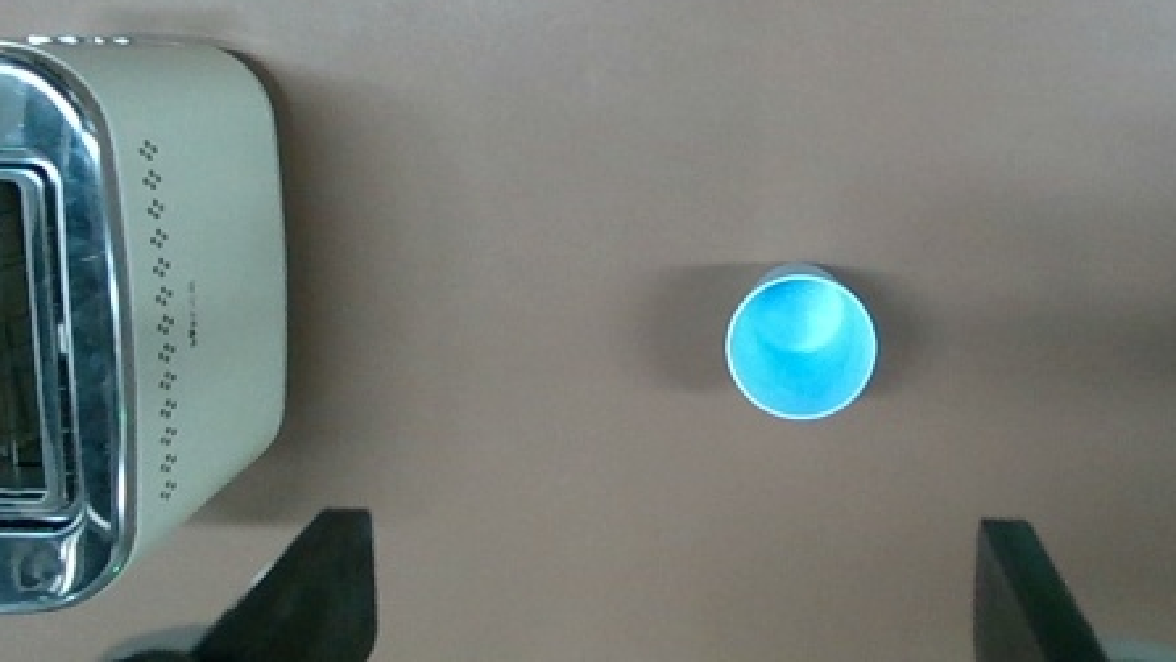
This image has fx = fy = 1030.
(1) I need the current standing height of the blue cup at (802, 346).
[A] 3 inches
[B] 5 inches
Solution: A
